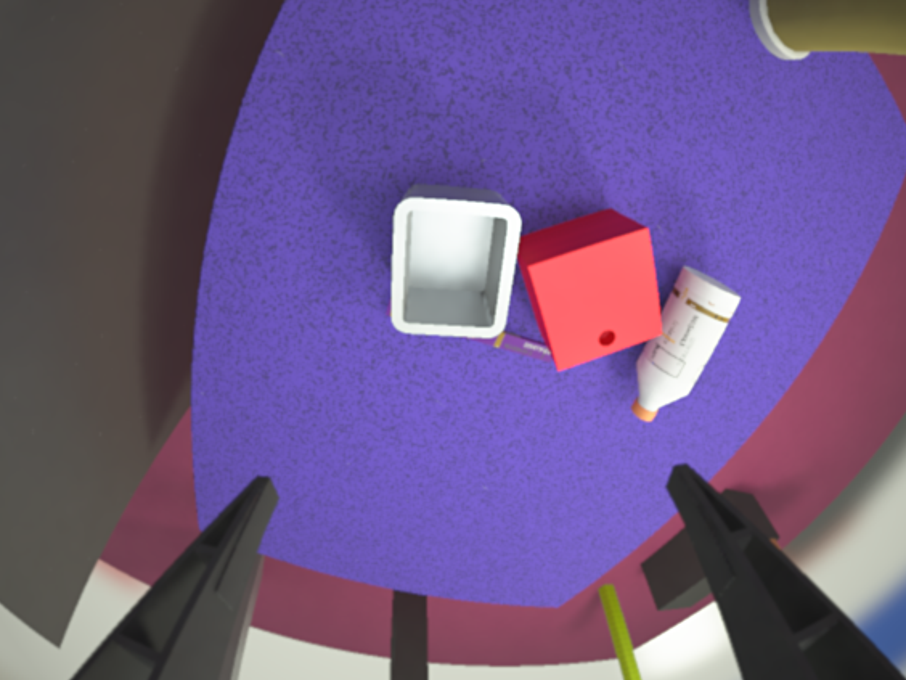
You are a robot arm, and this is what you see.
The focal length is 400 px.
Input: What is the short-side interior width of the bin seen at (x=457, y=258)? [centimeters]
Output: about 7.0 cm
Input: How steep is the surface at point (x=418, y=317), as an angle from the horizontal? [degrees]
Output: about 88°
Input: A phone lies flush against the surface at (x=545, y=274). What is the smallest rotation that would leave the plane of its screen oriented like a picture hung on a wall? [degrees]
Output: about 90°
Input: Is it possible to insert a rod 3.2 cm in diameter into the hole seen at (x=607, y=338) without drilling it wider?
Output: no
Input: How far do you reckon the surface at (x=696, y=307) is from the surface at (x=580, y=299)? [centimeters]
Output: about 13.3 cm
